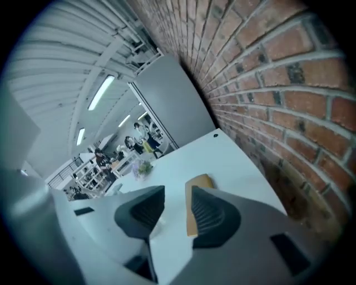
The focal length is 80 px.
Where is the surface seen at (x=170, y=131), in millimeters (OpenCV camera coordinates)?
(-85, -141, 953)

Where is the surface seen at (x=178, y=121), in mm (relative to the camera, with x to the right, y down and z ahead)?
(4, -243, 896)

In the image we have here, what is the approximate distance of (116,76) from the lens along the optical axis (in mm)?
1458

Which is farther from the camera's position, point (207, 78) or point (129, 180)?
point (129, 180)

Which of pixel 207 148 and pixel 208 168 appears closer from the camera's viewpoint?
pixel 208 168

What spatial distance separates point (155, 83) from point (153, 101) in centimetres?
19.4

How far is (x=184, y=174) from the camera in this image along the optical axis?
0.32 m

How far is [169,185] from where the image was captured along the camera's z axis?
1.025ft

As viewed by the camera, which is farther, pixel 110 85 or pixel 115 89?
pixel 115 89

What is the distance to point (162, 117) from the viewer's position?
2.931 feet

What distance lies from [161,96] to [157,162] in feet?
2.16

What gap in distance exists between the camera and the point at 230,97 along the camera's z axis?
1.255ft

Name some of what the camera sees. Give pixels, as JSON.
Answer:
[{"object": "calculator", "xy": [200, 182]}]

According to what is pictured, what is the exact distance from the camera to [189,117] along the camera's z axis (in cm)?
86.6

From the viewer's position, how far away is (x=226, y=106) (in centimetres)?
50.1

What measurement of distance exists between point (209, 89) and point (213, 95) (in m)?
0.06

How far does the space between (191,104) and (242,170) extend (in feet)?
2.58

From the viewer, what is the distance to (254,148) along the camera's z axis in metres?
0.39
